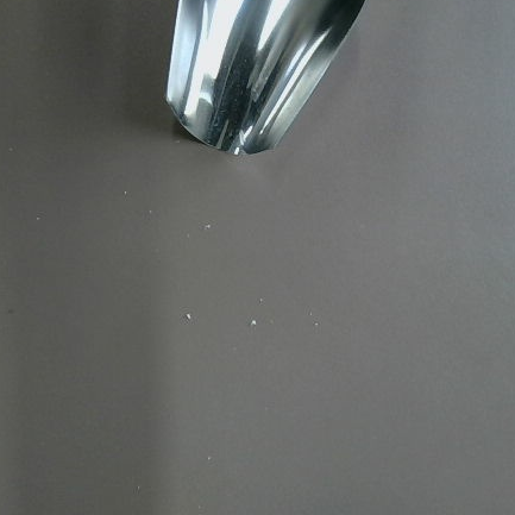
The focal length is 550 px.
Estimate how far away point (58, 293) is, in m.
0.329
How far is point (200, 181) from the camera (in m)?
0.328
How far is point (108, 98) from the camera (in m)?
0.325
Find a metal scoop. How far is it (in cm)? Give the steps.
Location: (268, 14)
Opposite edges: (175, 31), (335, 53)
Size in the image = sqrt((335 - 175)^2 + (53 - 31)^2) = 162 px
Actual size: about 8.6 cm
Depth = focal length * actual size / size in the image = 550 * 8.6 / 162 = 29.2 cm
